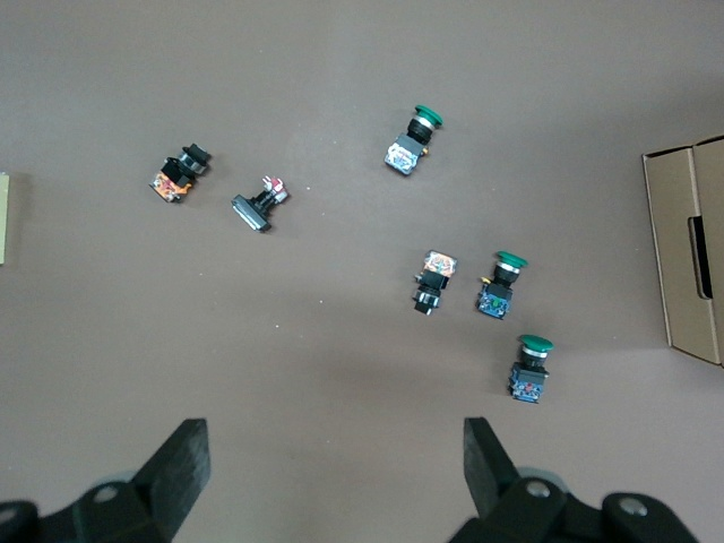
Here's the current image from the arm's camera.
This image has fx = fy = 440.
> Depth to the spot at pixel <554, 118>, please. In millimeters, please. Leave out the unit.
526
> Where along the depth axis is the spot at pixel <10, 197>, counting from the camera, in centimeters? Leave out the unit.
58.2
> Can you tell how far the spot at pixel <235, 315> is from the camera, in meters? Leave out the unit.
0.578
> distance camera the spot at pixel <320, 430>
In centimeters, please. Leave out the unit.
58.7
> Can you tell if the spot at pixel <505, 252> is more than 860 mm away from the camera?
No
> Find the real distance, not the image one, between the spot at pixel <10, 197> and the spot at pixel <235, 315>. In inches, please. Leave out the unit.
13.5
